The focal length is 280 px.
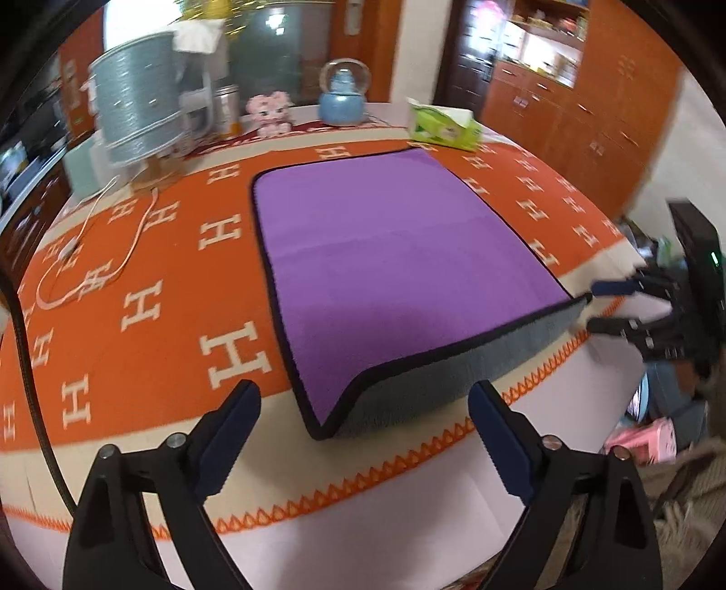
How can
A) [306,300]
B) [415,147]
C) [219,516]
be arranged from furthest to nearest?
1. [415,147]
2. [306,300]
3. [219,516]

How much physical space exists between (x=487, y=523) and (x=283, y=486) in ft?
0.443

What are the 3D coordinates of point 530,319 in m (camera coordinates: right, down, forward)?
(0.138, 0.009, 0.197)

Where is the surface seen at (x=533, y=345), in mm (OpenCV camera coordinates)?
(139, 30, 193)

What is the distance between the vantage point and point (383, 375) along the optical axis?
15.2cm

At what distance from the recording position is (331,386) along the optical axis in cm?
17.7

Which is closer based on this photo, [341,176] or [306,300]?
[306,300]

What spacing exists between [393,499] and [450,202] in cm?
32.2

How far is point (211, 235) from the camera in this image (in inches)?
10.17

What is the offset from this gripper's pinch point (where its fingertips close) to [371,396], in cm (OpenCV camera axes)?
(0.6, 1.4, 1.8)

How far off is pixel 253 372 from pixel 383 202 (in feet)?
0.755

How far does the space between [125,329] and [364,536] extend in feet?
0.820

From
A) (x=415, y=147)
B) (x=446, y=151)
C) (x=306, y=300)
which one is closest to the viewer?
(x=306, y=300)

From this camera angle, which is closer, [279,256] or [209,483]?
[209,483]

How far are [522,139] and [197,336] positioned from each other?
230.6 centimetres

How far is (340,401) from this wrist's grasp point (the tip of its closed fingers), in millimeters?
21

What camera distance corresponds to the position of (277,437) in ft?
0.514

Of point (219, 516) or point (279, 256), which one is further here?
point (279, 256)

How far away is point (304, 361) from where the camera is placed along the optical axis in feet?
0.610

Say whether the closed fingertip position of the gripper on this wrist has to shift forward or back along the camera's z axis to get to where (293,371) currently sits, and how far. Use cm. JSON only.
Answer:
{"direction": "forward", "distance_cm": 5.1}

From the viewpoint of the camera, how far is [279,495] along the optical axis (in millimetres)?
135

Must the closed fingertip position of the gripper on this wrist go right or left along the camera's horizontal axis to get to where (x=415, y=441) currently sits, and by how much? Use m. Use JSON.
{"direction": "right", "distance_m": 0.035}

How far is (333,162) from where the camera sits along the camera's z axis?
1.171ft

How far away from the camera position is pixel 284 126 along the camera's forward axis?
1.455 feet

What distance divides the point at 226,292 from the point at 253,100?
41.2cm

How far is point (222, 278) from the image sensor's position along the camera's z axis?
0.226m

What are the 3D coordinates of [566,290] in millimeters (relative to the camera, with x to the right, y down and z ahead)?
(235, -20, 257)
